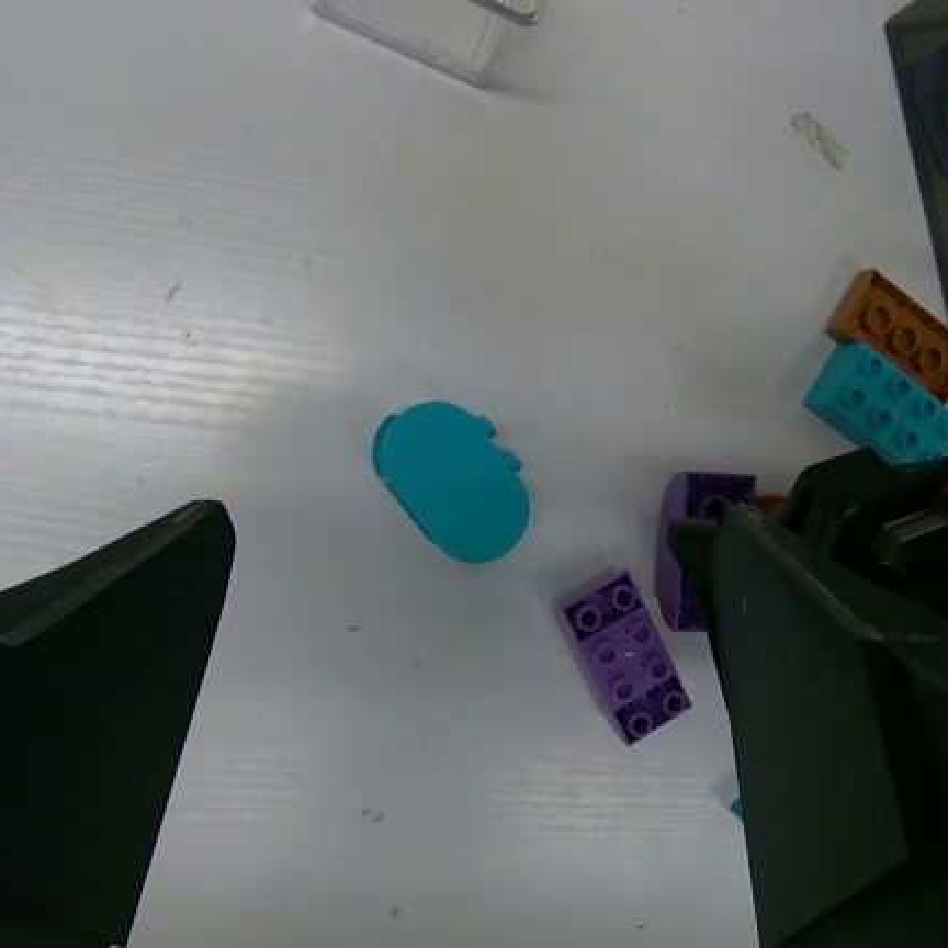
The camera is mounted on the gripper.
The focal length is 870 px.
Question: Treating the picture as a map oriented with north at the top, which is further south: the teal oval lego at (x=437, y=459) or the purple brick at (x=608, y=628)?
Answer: the purple brick

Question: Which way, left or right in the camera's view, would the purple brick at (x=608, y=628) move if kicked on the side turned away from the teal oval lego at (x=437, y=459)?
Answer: left

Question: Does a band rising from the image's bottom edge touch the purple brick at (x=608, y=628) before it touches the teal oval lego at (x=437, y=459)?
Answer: yes

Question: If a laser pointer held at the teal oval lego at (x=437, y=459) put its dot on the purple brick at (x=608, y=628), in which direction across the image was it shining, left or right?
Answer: right

